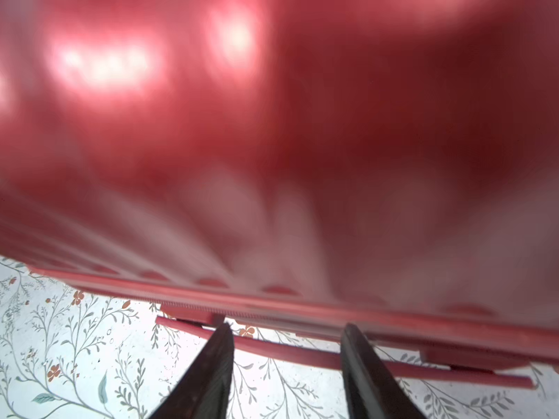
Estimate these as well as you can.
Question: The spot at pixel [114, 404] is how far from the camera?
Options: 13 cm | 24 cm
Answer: 24 cm

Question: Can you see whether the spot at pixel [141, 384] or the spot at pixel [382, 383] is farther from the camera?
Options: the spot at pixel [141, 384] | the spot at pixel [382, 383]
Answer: the spot at pixel [141, 384]

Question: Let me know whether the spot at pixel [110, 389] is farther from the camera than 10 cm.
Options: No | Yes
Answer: Yes

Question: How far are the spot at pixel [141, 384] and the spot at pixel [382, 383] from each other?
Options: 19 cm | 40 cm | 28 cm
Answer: 28 cm

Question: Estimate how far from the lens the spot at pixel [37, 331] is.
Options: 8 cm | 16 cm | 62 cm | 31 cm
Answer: 31 cm

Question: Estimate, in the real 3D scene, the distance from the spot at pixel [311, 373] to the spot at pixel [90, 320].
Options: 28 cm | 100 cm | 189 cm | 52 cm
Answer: 28 cm

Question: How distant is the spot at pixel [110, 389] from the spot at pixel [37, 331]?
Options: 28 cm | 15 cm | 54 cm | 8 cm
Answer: 15 cm

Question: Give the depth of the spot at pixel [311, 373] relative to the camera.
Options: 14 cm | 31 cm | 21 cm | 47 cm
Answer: 21 cm

